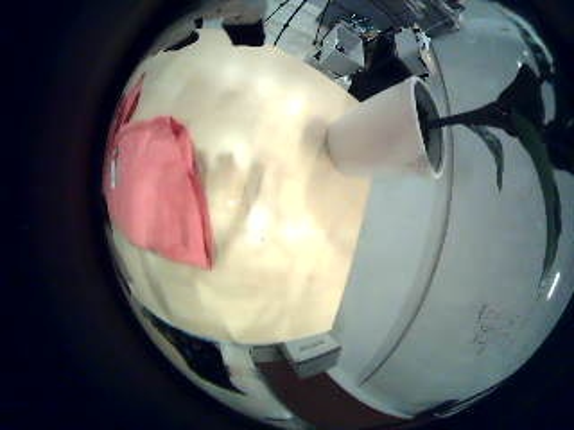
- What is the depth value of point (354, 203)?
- 371 millimeters
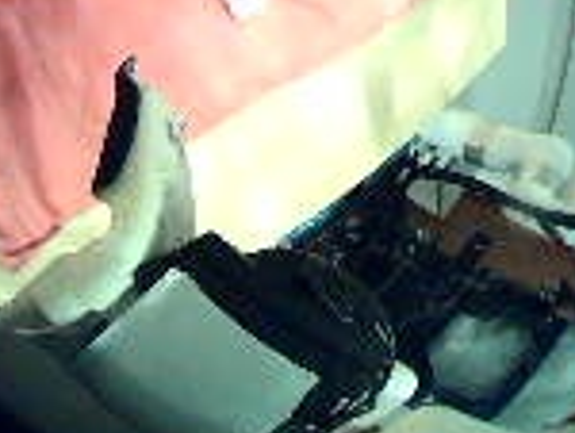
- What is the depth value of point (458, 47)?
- 446 millimeters
